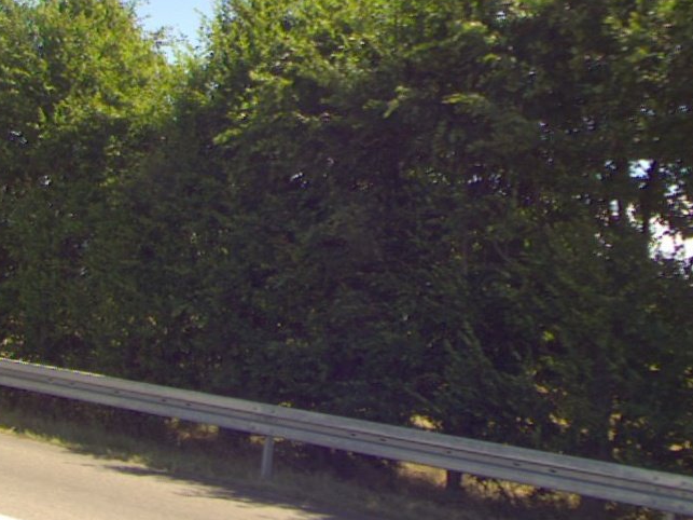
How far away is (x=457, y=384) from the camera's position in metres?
11.4

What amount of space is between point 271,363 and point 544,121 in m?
4.33

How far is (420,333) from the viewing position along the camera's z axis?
11.9 meters

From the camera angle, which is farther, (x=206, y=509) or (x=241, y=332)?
(x=241, y=332)

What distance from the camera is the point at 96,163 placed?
15224 millimetres

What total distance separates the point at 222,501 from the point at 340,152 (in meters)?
4.93

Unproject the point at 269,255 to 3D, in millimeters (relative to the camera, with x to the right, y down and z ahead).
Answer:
(-961, -57, 13246)

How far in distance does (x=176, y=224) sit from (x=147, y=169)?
871 mm

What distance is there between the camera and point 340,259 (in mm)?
12720

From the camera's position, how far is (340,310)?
12.7 meters

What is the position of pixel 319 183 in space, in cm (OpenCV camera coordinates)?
(-35, -91, 1341)

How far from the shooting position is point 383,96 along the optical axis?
39.6 ft

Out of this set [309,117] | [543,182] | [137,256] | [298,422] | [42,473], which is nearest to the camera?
[42,473]

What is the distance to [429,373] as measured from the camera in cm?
1174

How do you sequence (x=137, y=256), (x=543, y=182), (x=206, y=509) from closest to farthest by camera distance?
(x=206, y=509) → (x=543, y=182) → (x=137, y=256)

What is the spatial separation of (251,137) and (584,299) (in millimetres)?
4544

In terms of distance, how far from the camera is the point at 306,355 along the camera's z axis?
12845mm

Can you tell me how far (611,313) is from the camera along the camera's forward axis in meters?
11.1

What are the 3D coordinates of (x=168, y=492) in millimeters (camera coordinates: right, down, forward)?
(-1579, 1977, 9244)

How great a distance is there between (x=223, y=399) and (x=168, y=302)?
2747 millimetres

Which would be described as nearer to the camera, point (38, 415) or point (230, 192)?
point (230, 192)

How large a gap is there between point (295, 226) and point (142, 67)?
14.2 feet

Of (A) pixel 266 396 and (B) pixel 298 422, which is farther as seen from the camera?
(A) pixel 266 396
